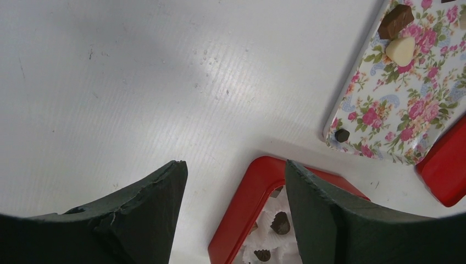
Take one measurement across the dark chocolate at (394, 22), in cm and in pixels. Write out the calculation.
True size ~ 2.3 cm
Edges: (387, 14), (401, 29)
Size in pixels = sqrt((401 - 387)**2 + (29 - 14)**2) = 21 px
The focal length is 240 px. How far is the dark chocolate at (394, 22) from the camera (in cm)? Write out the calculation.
Distance from the camera = focal length * true size / size in pixels = 240 * 2.3 / 21 = 26.3 cm
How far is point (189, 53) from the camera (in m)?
0.235
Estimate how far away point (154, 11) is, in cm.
21.3
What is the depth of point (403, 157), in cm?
38.8
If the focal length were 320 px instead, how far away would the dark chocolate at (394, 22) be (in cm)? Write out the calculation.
Distance from the camera = focal length * true size / size in pixels = 320 * 2.3 / 21 = 35.0 cm
